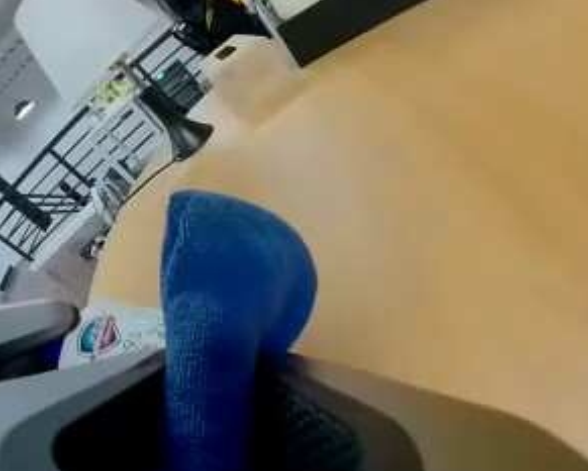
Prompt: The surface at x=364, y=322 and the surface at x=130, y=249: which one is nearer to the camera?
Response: The surface at x=364, y=322

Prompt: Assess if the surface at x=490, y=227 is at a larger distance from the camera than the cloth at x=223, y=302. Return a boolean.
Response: True

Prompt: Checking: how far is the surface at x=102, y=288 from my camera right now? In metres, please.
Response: 0.380 m

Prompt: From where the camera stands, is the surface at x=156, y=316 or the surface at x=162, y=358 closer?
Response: The surface at x=162, y=358

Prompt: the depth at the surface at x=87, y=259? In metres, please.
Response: 2.325 m

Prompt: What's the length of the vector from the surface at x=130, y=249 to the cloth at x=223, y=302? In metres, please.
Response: 0.382 m

